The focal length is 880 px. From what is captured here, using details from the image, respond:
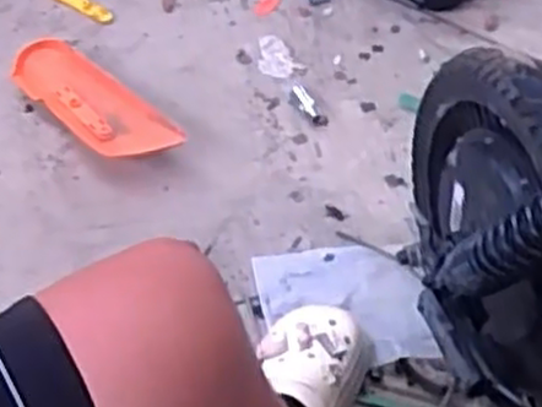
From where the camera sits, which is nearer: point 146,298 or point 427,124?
point 146,298

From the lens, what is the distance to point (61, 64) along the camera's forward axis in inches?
55.54

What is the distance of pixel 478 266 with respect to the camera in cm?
80.4

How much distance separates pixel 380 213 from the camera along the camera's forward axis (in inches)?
52.34

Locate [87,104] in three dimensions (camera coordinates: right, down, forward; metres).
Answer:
(-0.292, -0.157, 1.379)

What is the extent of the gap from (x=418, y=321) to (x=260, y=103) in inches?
17.33

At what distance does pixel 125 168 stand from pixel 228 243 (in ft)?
0.659

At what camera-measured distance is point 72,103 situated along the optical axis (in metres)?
1.378

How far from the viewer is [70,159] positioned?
132.7cm

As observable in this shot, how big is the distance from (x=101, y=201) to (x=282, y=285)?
291 millimetres

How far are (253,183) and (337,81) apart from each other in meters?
0.278

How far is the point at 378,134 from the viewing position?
140.2cm

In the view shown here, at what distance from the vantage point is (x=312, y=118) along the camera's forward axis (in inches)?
55.55

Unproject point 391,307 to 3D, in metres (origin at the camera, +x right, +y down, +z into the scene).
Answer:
(0.152, 0.131, 1.201)

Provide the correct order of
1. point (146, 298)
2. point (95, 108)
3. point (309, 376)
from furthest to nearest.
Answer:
point (95, 108) → point (309, 376) → point (146, 298)

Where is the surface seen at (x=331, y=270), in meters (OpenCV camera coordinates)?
(0.079, 0.087, 1.230)

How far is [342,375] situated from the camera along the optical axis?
3.536 feet

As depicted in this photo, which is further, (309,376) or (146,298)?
(309,376)

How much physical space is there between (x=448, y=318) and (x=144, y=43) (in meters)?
0.794

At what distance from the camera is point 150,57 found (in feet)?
4.833

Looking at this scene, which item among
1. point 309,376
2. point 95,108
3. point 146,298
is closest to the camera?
point 146,298

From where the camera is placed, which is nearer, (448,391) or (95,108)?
(448,391)

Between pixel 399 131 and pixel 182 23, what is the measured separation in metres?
0.428
